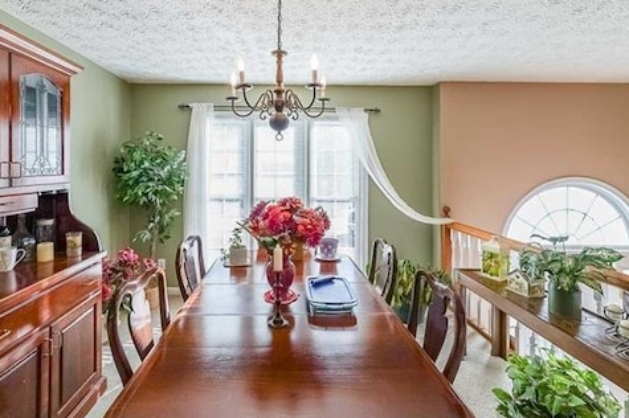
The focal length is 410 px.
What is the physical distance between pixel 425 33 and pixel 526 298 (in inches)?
76.9

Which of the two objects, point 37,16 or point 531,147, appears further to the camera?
point 531,147

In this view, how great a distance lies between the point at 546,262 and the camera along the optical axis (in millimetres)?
2431

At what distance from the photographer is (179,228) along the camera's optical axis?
4.66 m

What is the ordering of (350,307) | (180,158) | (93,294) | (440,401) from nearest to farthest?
(440,401), (350,307), (93,294), (180,158)

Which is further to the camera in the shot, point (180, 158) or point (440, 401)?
point (180, 158)

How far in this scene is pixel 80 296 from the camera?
2.31 m

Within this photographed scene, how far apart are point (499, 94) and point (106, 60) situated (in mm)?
4124

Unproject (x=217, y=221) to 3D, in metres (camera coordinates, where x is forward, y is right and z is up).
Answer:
(4.73, -1.13, -0.14)

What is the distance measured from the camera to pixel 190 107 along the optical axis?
179 inches

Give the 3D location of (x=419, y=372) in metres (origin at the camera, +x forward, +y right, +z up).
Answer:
(1.41, 0.34, -0.53)

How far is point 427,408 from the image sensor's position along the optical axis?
121 cm

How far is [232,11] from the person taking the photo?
2.57 m

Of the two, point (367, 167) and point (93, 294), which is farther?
point (367, 167)

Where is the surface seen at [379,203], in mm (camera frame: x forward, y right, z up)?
(4882, 742, 78)

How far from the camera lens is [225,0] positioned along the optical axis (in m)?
2.41

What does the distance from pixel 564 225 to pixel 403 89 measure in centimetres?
250

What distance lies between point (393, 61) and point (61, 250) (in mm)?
3103

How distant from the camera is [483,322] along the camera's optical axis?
13.2 ft

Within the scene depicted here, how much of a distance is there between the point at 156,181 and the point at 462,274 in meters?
2.95

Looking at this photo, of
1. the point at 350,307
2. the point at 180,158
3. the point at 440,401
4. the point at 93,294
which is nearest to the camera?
the point at 440,401

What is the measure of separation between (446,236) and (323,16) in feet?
9.30

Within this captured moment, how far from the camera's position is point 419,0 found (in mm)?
2489
